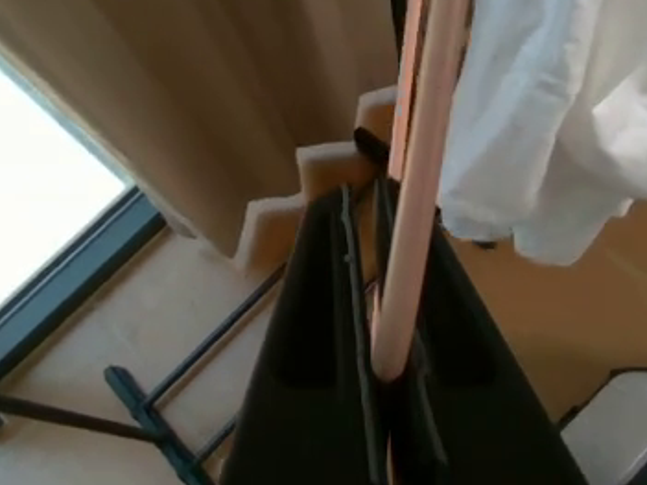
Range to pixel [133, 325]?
Pixel [133, 325] sits about 136.8 cm away.
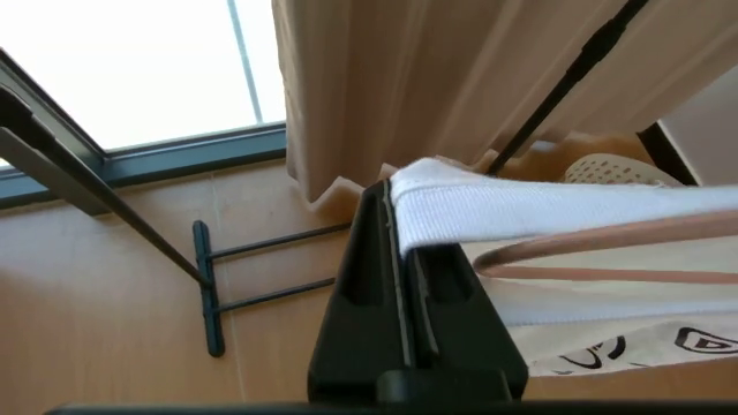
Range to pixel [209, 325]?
Pixel [209, 325] sits about 106.5 cm away.
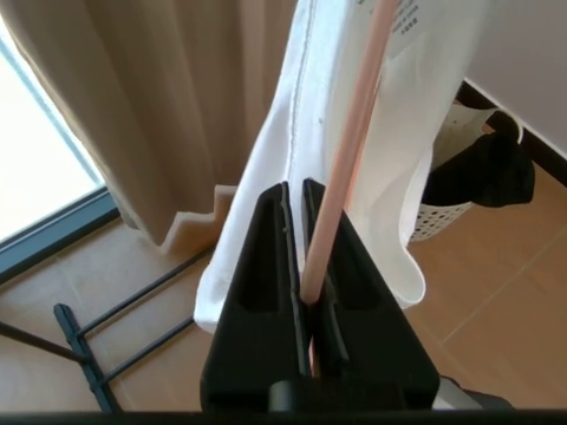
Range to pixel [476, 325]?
Pixel [476, 325] sits about 123.2 cm away.
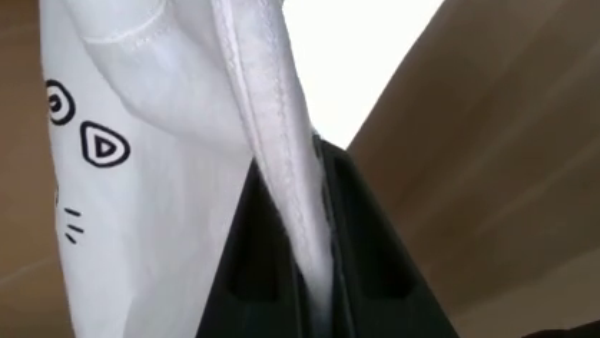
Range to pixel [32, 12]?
Pixel [32, 12] sits about 151.7 cm away.
